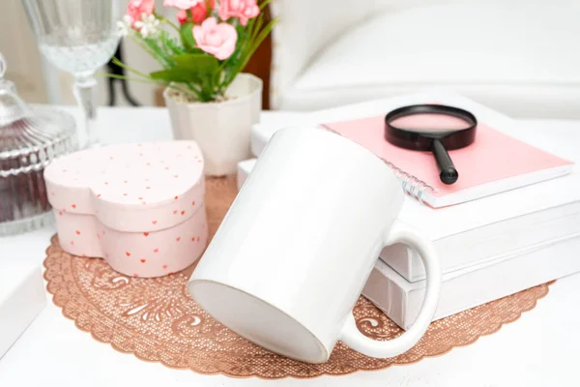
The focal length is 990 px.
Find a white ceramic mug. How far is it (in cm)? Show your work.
Pixel: (309, 248)
Opposite edges: (263, 346), (358, 145)
Size in pixels = √((358 − 263)² + (346 − 145)²) = 222 px
Real size ≈ 11.6 cm
Distance from the camera = focal length × real size / size in pixels = 990 × 11.6 / 222 = 51.7 cm
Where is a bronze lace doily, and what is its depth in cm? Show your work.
Pixel: (215, 344)
Opposite edges: (56, 302), (528, 310)
Size in pixels = √((528 − 56)² + (310 − 302)²) = 472 px
Real size ≈ 28.3 cm
Distance from the camera = focal length × real size / size in pixels = 990 × 28.3 / 472 = 59.4 cm
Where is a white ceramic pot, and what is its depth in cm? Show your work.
Pixel: (219, 124)
Opposite edges: (197, 143), (261, 87)
Size in pixels = √((261 − 197)² + (143 − 87)²) = 85 px
Real size ≈ 6.5 cm
Distance from the camera = focal length × real size / size in pixels = 990 × 6.5 / 85 = 75.7 cm
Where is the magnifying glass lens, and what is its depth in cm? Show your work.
Pixel: (432, 133)
Opposite edges: (385, 118), (472, 142)
Size in pixels = √((472 − 385)² + (142 − 118)²) = 90 px
Real size ≈ 6.1 cm
Distance from the camera = focal length × real size / size in pixels = 990 × 6.1 / 90 = 67.1 cm
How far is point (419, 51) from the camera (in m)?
0.94
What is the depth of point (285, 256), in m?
0.50
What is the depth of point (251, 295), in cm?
49.5
